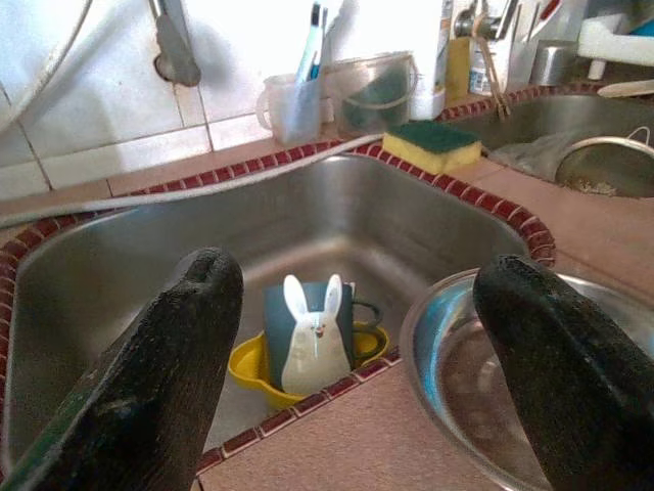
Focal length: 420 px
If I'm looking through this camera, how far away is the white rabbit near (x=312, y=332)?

34.4cm

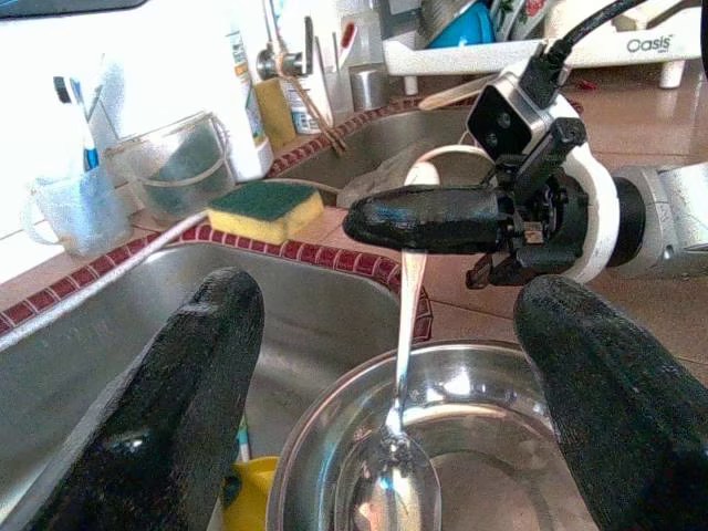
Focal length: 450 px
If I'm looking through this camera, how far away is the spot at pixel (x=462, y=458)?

20.0cm

